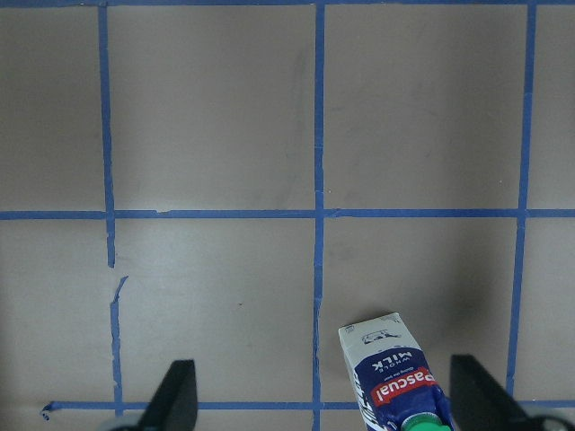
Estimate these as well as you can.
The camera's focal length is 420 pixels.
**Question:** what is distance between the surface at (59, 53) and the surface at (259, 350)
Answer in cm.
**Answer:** Approximately 41.2 centimetres.

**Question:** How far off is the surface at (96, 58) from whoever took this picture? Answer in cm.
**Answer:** Approximately 46.7 centimetres.

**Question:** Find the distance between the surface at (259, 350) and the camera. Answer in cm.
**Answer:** Approximately 50.7 centimetres.

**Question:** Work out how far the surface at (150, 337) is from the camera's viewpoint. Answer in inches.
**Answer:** Approximately 19.9 inches.

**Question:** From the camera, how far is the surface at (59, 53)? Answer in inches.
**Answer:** Approximately 18.3 inches.

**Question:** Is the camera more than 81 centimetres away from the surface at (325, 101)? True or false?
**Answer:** False.

